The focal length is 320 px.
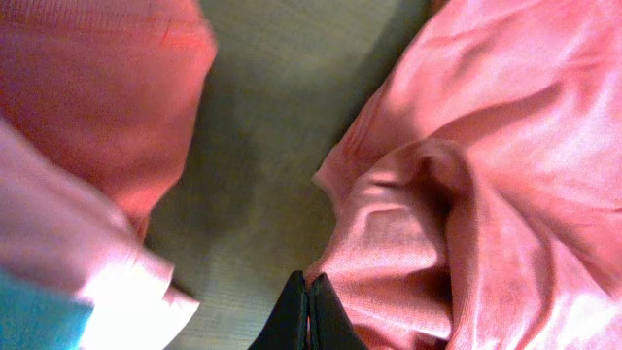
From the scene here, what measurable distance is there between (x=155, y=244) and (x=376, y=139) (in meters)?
0.125

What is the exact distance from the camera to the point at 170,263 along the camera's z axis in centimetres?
15.1

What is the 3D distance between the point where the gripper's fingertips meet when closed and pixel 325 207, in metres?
0.079

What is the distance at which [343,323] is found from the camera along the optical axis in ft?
0.208

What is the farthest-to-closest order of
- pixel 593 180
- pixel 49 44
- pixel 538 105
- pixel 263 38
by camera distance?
pixel 593 180, pixel 538 105, pixel 263 38, pixel 49 44

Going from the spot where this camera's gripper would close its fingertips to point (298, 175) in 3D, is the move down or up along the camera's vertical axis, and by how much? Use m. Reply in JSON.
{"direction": "up", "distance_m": 0.034}

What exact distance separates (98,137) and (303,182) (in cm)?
9.5

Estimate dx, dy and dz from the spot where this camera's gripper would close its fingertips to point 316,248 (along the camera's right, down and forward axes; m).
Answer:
(0.003, 0.006, 0.077)

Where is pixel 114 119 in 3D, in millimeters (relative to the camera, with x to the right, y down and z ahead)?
(-84, -24, 133)

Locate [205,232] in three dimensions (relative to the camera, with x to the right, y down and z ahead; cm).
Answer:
(-5.2, 2.8, 15.5)

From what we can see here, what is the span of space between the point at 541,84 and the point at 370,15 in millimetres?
129

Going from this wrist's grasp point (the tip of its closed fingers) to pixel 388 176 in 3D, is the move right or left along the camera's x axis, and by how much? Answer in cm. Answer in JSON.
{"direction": "right", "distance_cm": 4.0}

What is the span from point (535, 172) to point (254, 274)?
19.5 cm

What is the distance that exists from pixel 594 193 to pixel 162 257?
0.292 meters

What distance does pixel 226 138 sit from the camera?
15.6 centimetres

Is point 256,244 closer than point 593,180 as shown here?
Yes

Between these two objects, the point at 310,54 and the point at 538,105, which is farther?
the point at 538,105

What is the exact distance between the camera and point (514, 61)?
198 millimetres

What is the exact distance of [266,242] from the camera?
0.164m

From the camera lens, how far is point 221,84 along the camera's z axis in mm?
154

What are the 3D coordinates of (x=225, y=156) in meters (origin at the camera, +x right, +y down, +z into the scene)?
(-0.042, -0.010, 0.156)

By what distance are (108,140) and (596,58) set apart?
0.306 meters

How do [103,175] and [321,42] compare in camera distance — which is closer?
[103,175]

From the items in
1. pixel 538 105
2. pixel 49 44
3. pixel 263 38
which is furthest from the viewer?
pixel 538 105

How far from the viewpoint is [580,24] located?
213mm

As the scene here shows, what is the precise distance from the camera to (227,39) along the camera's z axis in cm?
15.4

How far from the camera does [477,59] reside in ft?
0.619
